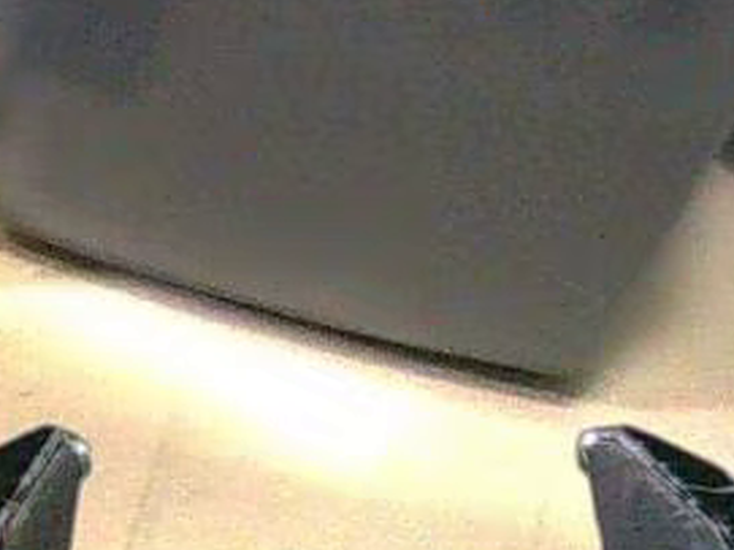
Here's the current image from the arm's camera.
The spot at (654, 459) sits 103 millimetres from the camera.
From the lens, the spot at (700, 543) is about 89 millimetres away.
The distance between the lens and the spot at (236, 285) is 816 millimetres.
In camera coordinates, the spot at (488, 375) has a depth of 861 millimetres.
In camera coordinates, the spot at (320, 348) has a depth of 875 millimetres.
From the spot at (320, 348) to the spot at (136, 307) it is 158 millimetres.
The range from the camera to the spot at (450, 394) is 852 millimetres.
